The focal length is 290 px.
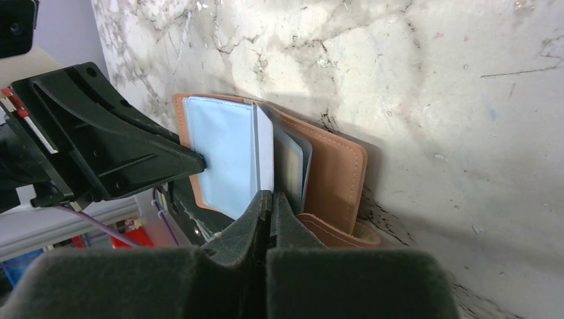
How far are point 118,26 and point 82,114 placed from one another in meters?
0.30

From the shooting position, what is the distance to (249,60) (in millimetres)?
183

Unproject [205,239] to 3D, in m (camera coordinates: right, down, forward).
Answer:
(-0.097, 0.096, 0.355)

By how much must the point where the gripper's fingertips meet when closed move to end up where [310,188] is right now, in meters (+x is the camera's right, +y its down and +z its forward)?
(0.020, -0.005, 0.004)

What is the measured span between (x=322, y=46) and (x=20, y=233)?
0.83 m

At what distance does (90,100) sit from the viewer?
0.21 meters

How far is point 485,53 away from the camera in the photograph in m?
0.09

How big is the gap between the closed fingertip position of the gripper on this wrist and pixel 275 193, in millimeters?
4

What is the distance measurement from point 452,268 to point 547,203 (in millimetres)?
43

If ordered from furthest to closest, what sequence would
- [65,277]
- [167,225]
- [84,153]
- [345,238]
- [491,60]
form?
[167,225], [84,153], [345,238], [491,60], [65,277]

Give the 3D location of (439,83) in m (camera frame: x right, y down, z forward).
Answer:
(0.053, -0.027, 0.098)

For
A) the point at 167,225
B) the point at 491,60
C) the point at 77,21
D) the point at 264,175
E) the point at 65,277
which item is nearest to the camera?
the point at 65,277

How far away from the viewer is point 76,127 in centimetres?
20.7

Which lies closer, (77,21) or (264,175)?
(264,175)

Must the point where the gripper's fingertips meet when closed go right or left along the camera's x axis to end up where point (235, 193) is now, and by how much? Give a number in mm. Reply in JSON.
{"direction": "left", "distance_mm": 30}

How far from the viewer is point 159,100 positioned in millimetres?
361

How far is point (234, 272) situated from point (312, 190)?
0.356ft

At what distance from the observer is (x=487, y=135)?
0.09 metres

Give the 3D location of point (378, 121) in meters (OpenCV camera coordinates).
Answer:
(0.040, -0.017, 0.121)

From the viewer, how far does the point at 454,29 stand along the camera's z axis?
90 millimetres

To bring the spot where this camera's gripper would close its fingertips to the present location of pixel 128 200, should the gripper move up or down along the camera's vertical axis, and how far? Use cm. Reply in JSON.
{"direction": "down", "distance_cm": 8.5}

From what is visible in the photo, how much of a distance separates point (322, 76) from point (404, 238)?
3.27 inches

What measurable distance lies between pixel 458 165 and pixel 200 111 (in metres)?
0.15

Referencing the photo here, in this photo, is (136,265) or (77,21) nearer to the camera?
(136,265)

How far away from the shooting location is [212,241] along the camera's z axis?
85 mm

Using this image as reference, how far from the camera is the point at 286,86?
0.16m
